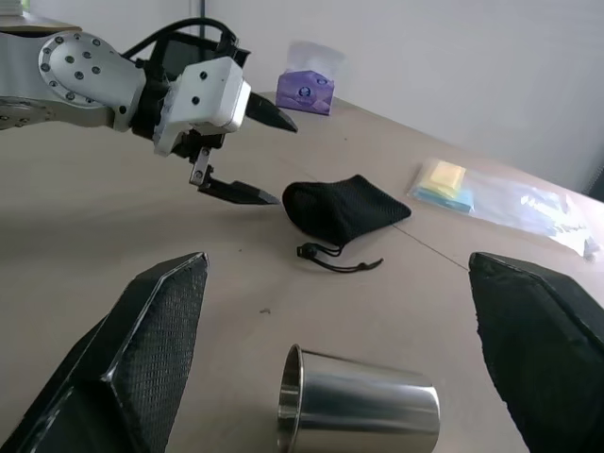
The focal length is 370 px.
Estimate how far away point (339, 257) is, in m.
0.370
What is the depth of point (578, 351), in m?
0.061
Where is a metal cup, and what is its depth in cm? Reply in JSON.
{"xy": [360, 408], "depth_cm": 18.9}
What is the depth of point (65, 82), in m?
0.252
